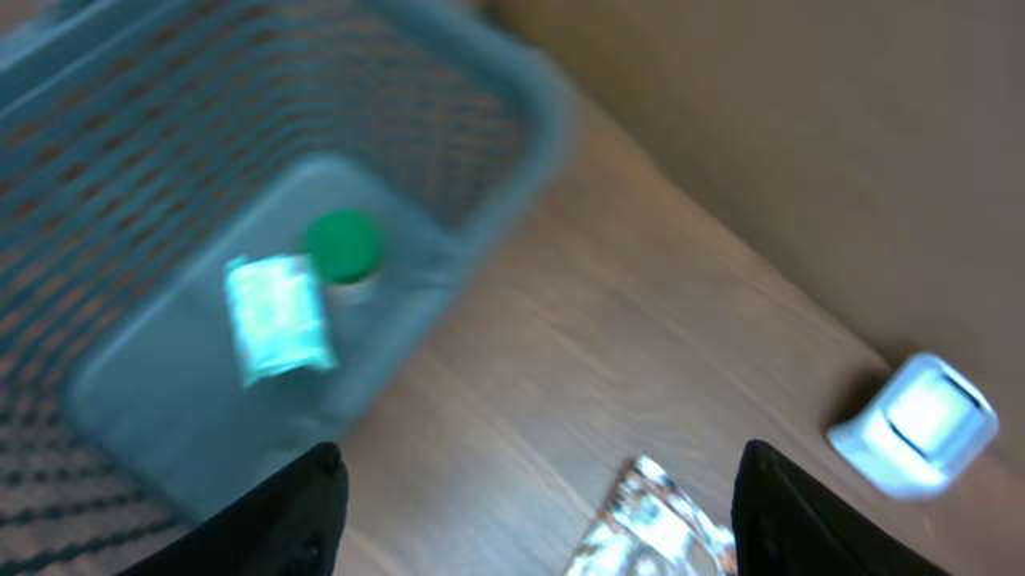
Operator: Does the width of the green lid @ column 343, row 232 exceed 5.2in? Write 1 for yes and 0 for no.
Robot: 0
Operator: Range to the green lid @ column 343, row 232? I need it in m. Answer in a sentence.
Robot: From the viewpoint of this photo, the green lid @ column 343, row 232 is 0.462m away.
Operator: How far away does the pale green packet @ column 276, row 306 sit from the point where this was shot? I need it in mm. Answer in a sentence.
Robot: Seen from the camera, the pale green packet @ column 276, row 306 lies at a depth of 489mm.
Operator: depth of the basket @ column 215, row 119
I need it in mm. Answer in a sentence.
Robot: The z-distance from the camera to the basket @ column 215, row 119 is 439mm.
